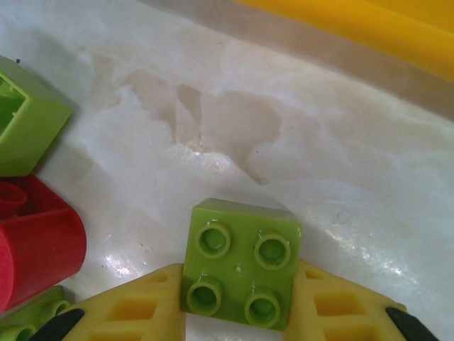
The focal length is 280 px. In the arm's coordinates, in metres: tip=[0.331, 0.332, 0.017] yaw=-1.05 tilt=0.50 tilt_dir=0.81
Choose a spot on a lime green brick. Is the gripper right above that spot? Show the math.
Lime green brick: pixel (241, 266)
Where the gripper would land: (228, 279)
Gap right in the picture ≈ 0.005 m
Gap up in the picture ≈ 0.009 m
Picture right, in the arm's axes = (cos(yaw), sin(yaw)) = (cos(-1.05), sin(-1.05)) = (0.498, -0.867)
Picture up, in the arm's axes = (-sin(yaw), cos(yaw)) = (0.867, 0.498)
Move = gap right × picture right + gap up × picture up = 0.005 × (0.498, -0.867) + 0.009 × (0.867, 0.498) = (0.010, 0.000) m
New position = tip + move = (0.331, 0.332) + (0.010, 0.000) = (0.341, 0.332) m
Length of the move = √(0.010² + 0.000²) = 0.010 m
Lined up (within 0.02 m)? 0.010 < 0.02, so yes
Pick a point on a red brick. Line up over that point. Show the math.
Red brick: pixel (35, 249)
Where the gripper would land: (228, 279)
Gap right in the picture ≈ -0.057 m
Gap up in the picture ≈ 0.013 m
Picture right, in the arm's axes = (cos(yaw), sin(yaw)) = (cos(-1.05), sin(-1.05)) = (0.498, -0.867)
Picture up, in the arm's axes = (-sin(yaw), cos(yaw)) = (0.867, 0.498)
Move = gap right × picture right + gap up × picture up = -0.057 × (0.498, -0.867) + 0.013 × (0.867, 0.498) = (-0.017, 0.056) m
New position = tip + move = (0.331, 0.332) + (-0.017, 0.056) = (0.314, 0.388) m
Length of the move = √((-0.017)² + 0.056²) = 0.059 m
Lined up to begin with (within 0.02 m)? 0.059 ≥ 0.02, so no
